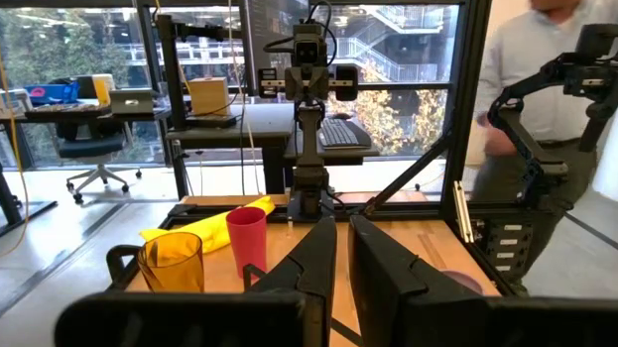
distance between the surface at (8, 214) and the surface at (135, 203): 1.0 m
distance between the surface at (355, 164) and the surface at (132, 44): 3.0 m
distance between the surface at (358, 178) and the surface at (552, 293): 1.7 m
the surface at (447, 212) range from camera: 0.8 m
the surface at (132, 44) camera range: 3.2 m
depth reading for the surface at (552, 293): 1.8 m
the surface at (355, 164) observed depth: 1.2 m
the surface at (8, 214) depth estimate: 2.7 m
